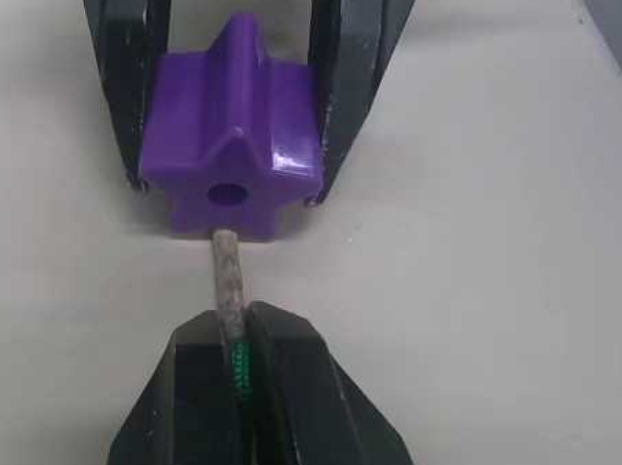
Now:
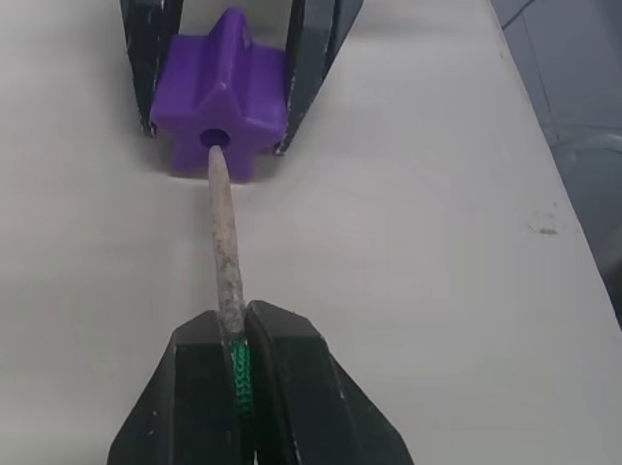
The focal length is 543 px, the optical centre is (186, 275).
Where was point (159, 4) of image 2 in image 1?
[141, 18]
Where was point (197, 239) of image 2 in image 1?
hidden
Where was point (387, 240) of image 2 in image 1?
[453, 303]
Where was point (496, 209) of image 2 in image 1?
[589, 253]
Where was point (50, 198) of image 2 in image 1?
[21, 263]
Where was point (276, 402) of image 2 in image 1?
on the gripper
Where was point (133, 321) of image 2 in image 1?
hidden
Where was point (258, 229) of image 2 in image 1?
[286, 296]
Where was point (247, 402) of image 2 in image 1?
on the gripper
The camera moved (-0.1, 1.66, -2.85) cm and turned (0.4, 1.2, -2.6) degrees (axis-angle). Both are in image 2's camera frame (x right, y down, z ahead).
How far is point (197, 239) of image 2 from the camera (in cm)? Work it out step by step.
Same point in image 1: hidden, so can't triangulate
Estimated depth ≈ 13.1 cm
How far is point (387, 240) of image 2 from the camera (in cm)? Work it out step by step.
Same point in image 1: (453, 303)
Lens distortion: small
Corrected for the turn = (453, 303) rotated by (-0.4, -1.2, 2.6) degrees = (438, 318)
Shift in y = 318 - 240 = 78 px
Pixels from centre = 318 - 275 = 43 px
Depth = (focal length · move down - pixels from centre · move ahead) / shift = (543 · 1.66 - 43 · (-2.85)) / 78 = (901.38 - (-122.55)) / 78 = 1023.93 / 78 = 13.1 cm
